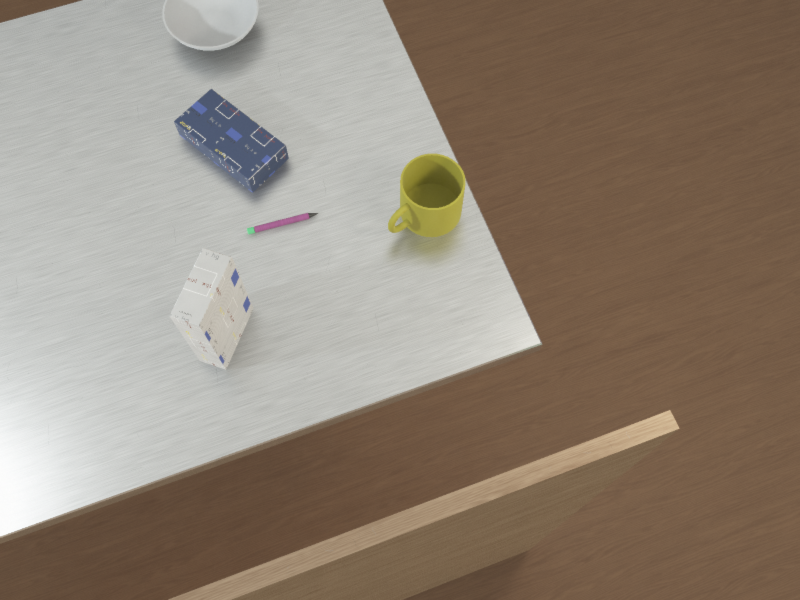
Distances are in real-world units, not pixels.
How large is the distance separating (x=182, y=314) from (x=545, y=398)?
1.130 meters

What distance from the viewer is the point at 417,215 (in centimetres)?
117.1

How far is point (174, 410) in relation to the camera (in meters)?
1.121

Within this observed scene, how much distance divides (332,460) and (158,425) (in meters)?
0.809

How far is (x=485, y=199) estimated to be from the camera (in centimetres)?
213.8

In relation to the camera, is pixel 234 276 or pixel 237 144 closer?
pixel 234 276

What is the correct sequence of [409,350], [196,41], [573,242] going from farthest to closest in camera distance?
[573,242], [196,41], [409,350]

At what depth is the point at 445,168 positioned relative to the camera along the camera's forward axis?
120.4 cm

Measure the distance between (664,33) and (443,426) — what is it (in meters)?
1.284

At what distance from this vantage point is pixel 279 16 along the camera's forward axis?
1.378 m

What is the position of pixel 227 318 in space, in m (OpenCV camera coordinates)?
(-0.221, 0.024, 1.081)

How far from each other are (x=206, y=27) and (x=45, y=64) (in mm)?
260

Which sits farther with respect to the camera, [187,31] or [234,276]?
[187,31]

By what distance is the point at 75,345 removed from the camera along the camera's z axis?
1156 millimetres

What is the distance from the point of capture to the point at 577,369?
77.28 inches

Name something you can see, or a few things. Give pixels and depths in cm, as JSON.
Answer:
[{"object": "pen", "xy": [280, 223], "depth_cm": 122.0}, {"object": "box", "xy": [232, 140], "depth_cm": 124.1}]

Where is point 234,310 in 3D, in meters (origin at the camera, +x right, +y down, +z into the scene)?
(-0.216, 0.014, 1.098)

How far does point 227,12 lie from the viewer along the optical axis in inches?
54.16
